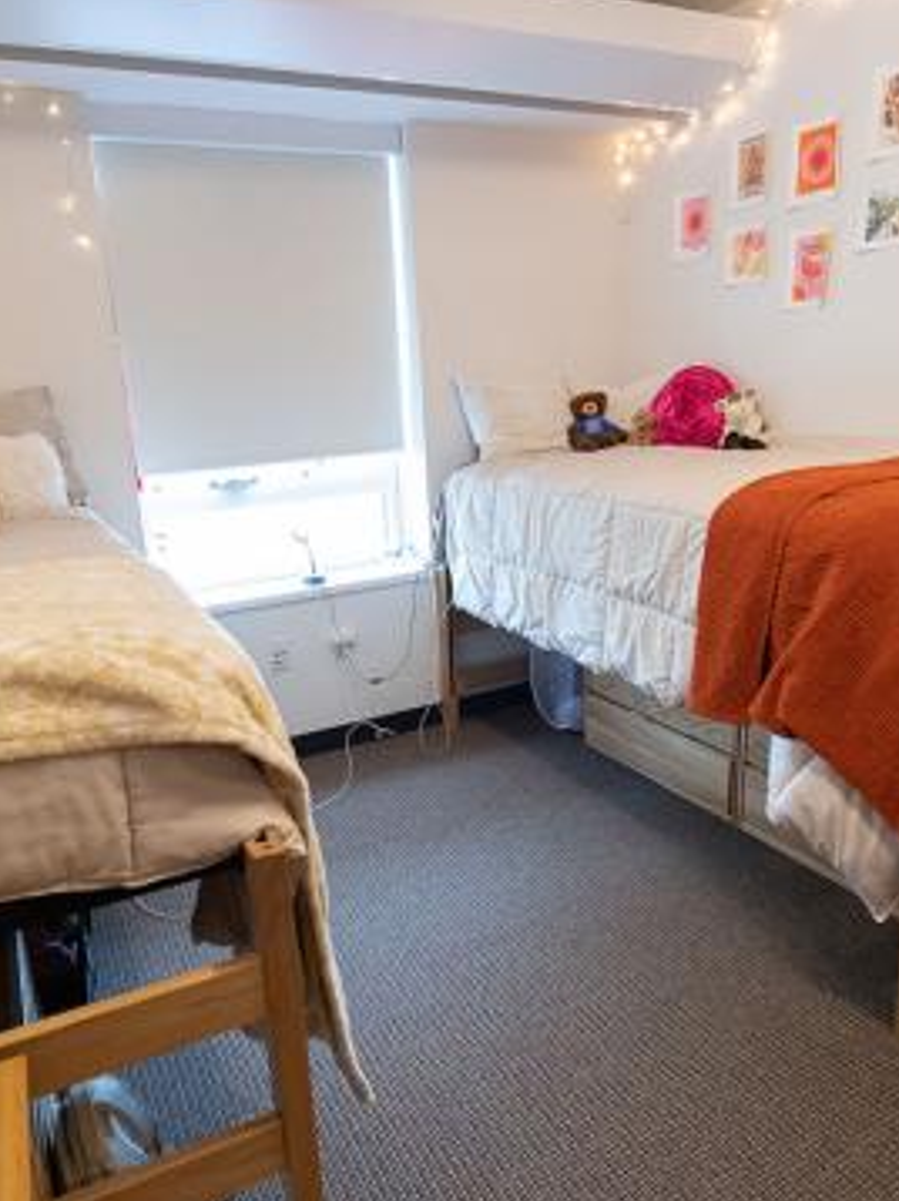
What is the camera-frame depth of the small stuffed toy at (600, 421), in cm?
301.6
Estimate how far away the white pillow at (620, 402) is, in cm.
310.7
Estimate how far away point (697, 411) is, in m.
2.877
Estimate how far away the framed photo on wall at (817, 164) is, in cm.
254.7
